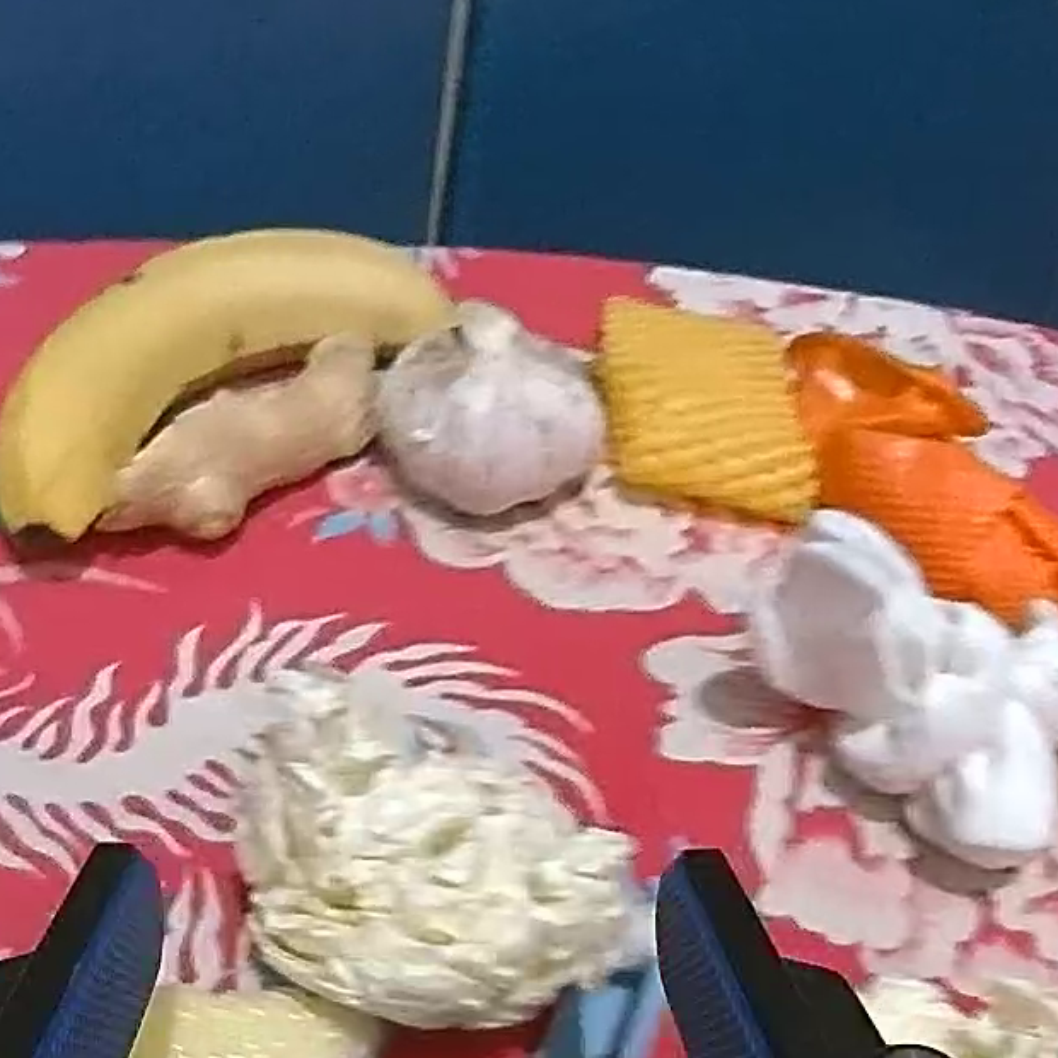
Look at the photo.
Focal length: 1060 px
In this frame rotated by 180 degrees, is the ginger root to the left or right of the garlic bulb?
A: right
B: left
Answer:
A
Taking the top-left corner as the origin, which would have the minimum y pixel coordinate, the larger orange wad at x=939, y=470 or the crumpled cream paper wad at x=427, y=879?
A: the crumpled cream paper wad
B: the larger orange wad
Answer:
B
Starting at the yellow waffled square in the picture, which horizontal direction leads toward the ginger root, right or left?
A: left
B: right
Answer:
A
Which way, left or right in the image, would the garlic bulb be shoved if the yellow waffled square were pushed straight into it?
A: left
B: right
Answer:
A
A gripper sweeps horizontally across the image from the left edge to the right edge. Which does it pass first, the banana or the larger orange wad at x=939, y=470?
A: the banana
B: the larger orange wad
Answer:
A
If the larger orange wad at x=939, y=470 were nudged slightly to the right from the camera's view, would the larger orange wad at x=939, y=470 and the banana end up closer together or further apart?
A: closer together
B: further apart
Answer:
B
